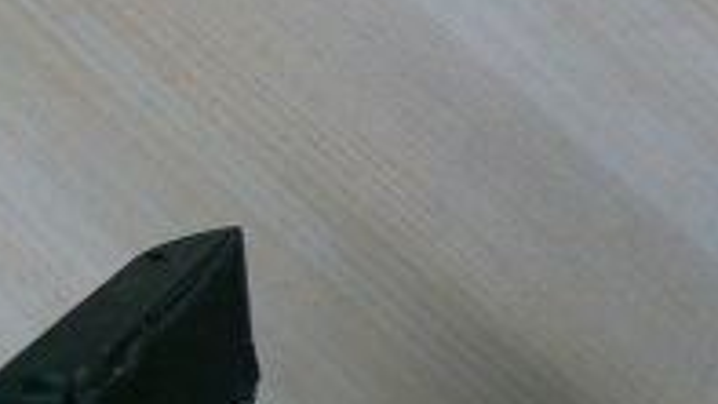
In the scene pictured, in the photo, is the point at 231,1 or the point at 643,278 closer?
the point at 643,278

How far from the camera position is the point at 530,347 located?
14.2 centimetres

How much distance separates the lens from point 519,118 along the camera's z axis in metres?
0.15

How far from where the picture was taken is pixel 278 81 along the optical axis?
0.16m

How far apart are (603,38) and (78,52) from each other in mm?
102

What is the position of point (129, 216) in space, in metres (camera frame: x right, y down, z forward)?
(-0.041, 0.003, 0.155)

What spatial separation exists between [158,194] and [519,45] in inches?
2.93

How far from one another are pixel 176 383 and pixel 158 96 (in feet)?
0.29

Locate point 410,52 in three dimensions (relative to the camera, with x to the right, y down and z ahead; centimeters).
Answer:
(1.1, -2.9, 15.7)

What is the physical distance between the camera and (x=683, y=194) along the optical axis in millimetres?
145

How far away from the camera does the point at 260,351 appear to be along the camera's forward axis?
0.482 ft

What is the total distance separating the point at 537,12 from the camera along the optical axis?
15.6 cm

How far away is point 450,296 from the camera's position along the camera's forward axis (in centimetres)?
14.6

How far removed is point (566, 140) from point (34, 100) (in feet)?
0.33

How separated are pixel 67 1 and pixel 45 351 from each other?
0.11m

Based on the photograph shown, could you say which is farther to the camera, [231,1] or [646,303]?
[231,1]

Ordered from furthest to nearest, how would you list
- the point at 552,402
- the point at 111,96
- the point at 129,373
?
the point at 111,96 → the point at 552,402 → the point at 129,373

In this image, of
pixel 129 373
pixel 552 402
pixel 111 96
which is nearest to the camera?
pixel 129 373

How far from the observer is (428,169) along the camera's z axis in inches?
5.96

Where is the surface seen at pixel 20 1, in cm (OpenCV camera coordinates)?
(-6.4, -3.9, 16.7)

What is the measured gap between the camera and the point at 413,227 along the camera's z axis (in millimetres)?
149

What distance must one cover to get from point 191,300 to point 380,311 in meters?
0.07

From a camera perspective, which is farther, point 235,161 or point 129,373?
point 235,161
